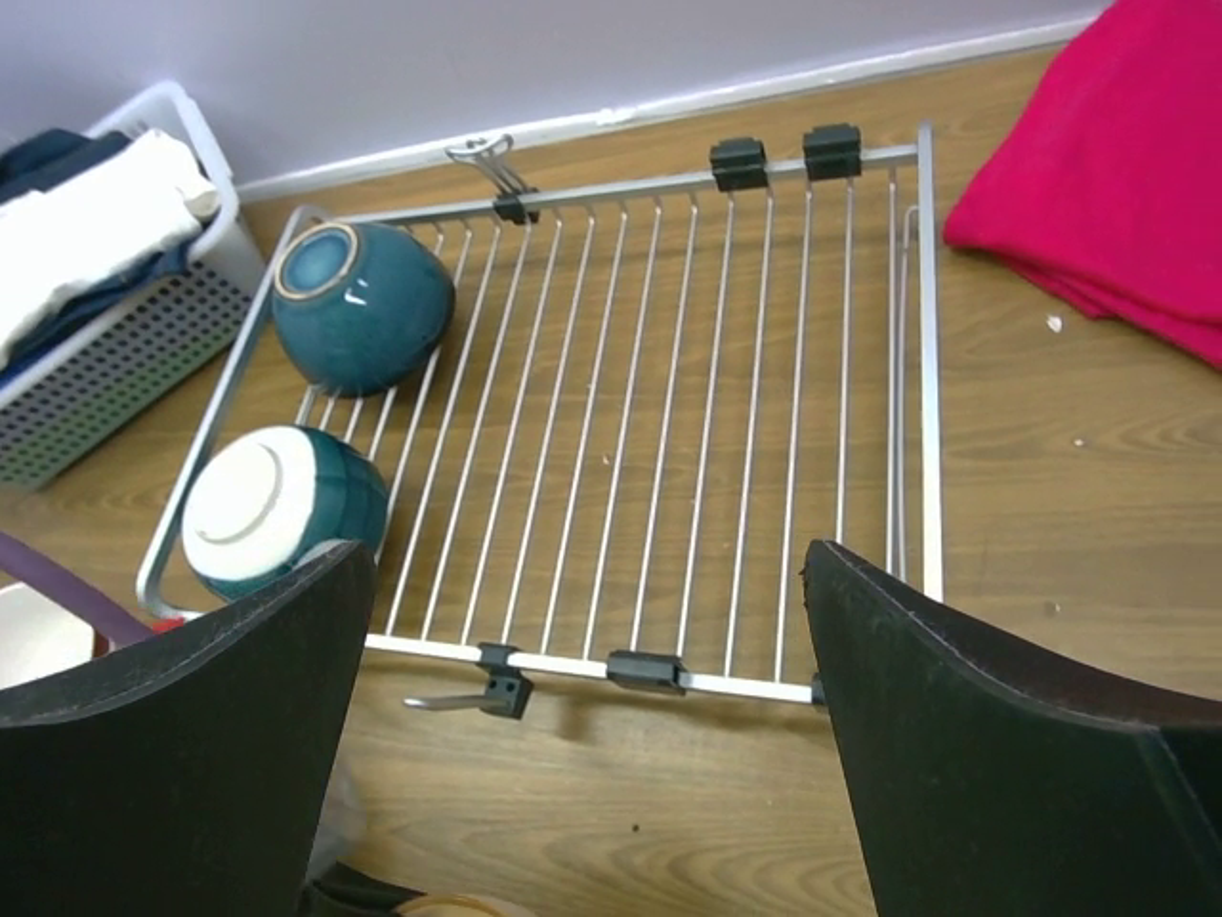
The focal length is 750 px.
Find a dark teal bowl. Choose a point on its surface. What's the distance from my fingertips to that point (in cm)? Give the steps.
Where the fingertips would meet: at (585, 562), depth ≈ 14.9 cm
Dark teal bowl: at (363, 297), depth ≈ 45.3 cm
Forward = object depth − fingertip depth = 45.3 − 14.9 = 30.4 cm
Right of the fingertips ≈ -14.7 cm
Down from the fingertips ≈ -12.0 cm
Distance = √(forward² + right² + down²) = √(30.4² + (-14.7)² + (-12.0)²) = 35.8 cm
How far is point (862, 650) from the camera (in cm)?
11.4
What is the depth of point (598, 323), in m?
0.517
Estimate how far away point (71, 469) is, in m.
0.631
